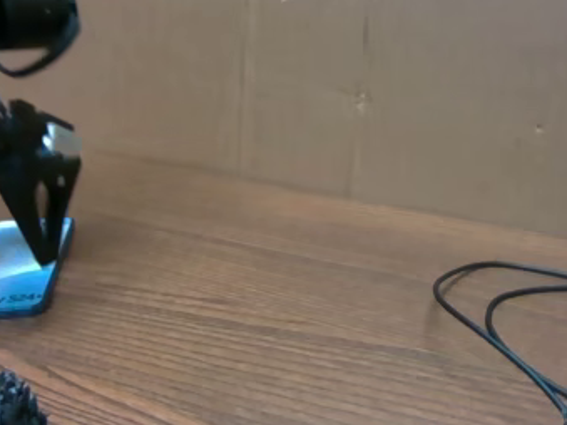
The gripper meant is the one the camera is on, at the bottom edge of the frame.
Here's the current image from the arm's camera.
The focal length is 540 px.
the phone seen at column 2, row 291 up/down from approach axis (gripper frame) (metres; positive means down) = 0.167
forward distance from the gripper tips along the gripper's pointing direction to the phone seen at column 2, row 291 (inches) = 11.3
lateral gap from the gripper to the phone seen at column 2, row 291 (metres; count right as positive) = -0.241
